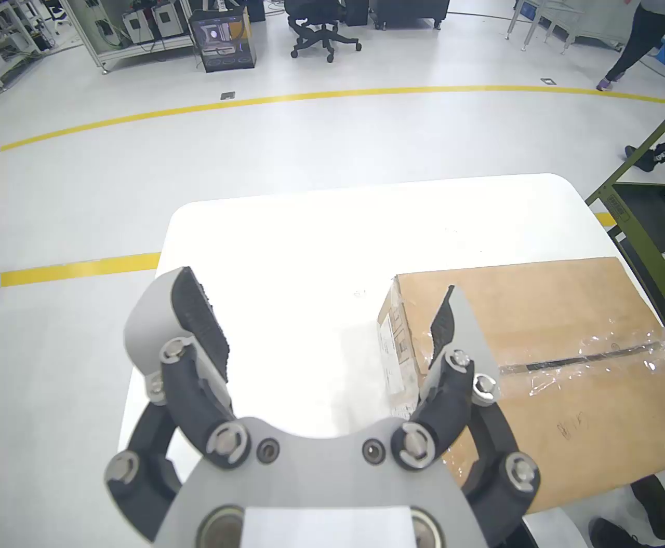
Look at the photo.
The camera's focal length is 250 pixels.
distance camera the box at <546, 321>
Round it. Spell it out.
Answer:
Twenty-seven centimetres
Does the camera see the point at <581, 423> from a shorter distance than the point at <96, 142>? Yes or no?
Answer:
Yes
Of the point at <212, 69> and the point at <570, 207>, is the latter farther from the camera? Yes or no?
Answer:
No
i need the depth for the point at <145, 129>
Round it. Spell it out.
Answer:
One hundred seventy-seven centimetres
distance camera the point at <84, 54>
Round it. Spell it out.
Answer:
Two hundred sixty-five centimetres
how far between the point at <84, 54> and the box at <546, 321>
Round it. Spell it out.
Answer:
Four hundred eighty-four centimetres
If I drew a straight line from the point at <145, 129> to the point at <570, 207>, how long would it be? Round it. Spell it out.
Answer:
Two hundred forty-six centimetres
